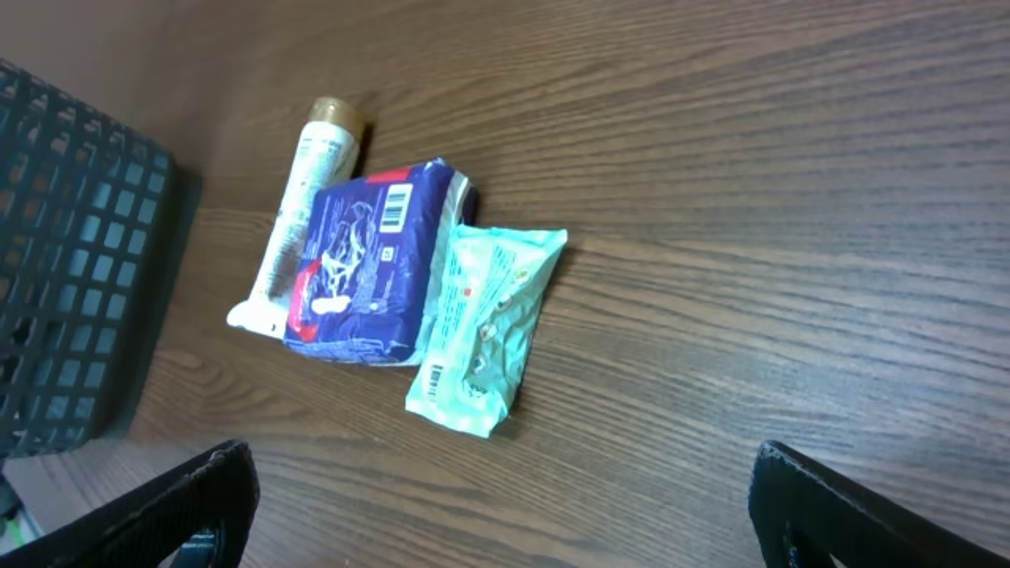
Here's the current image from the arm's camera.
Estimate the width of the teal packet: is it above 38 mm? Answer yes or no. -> yes
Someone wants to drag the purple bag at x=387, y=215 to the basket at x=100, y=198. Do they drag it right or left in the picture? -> left
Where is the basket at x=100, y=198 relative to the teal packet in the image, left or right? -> left
